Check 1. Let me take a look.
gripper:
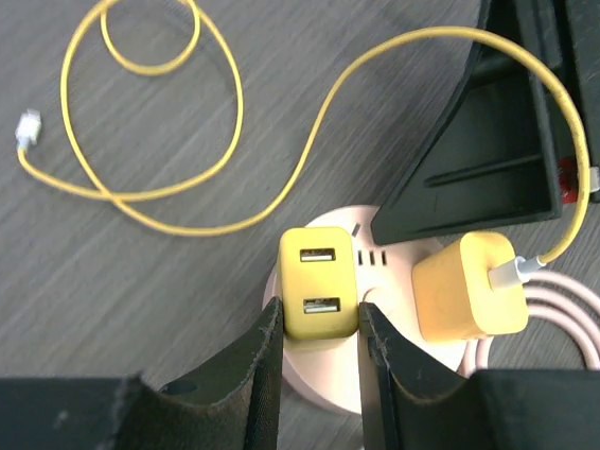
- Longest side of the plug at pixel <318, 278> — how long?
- around 1.5 inches
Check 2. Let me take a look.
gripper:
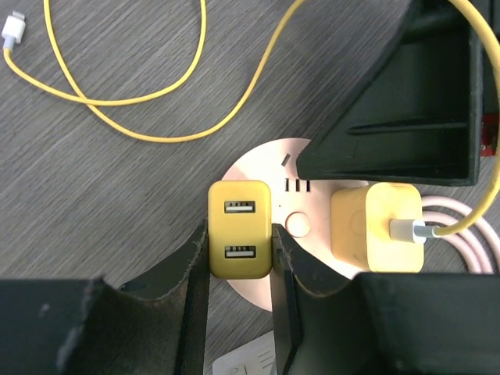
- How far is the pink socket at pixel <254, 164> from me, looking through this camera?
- Approximately 7.1 inches.
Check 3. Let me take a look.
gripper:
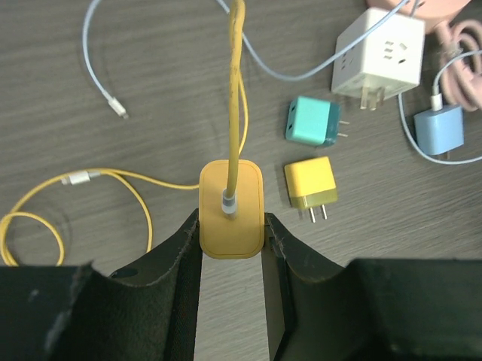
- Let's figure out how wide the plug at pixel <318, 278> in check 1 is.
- The plug at pixel <318, 278> in check 1: about 1.0 inches.
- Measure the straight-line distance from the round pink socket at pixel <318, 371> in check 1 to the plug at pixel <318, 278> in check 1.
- ~2.6 inches
